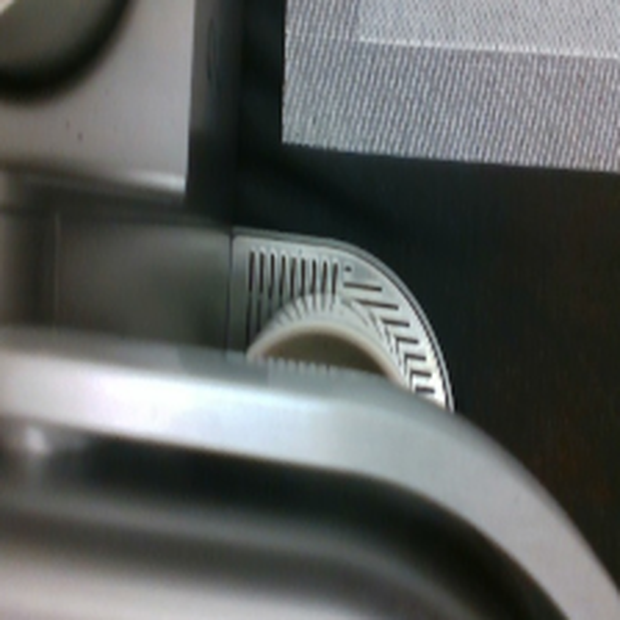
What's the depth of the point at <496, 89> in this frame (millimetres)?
383mm
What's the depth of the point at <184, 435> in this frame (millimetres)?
102mm
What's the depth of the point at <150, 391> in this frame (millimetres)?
102mm
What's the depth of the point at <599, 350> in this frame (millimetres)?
386mm
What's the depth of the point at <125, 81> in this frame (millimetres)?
253mm
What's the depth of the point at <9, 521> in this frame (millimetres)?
93mm
